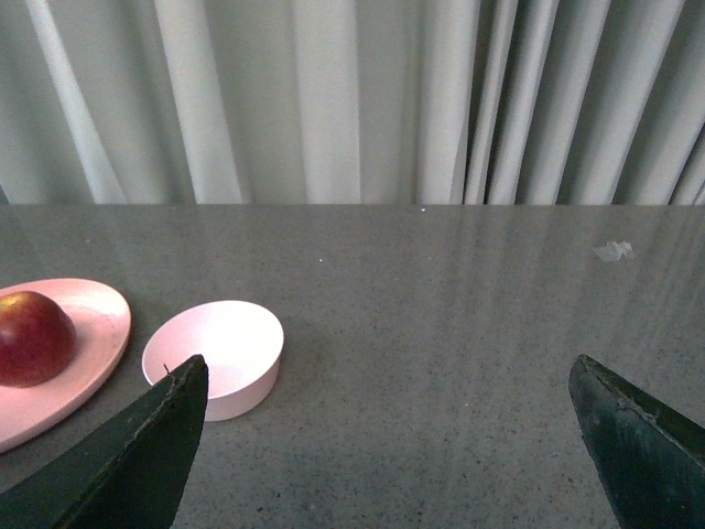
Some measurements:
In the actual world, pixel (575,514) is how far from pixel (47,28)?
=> 0.793 m
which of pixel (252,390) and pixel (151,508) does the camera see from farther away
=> pixel (252,390)
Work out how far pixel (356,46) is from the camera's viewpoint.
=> 0.579 m
